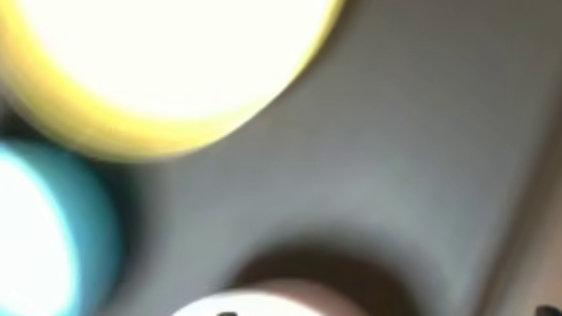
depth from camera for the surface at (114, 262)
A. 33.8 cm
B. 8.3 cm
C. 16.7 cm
A. 33.8 cm
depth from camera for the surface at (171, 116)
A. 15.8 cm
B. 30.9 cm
B. 30.9 cm
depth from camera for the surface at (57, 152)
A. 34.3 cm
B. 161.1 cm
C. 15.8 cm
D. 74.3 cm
A. 34.3 cm
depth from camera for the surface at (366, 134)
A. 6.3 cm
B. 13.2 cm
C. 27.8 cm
C. 27.8 cm
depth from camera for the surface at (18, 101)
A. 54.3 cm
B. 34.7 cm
B. 34.7 cm
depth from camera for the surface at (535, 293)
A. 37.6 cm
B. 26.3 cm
B. 26.3 cm
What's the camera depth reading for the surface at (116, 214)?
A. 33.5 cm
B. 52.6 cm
A. 33.5 cm
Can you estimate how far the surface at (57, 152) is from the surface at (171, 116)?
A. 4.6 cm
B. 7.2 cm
B. 7.2 cm
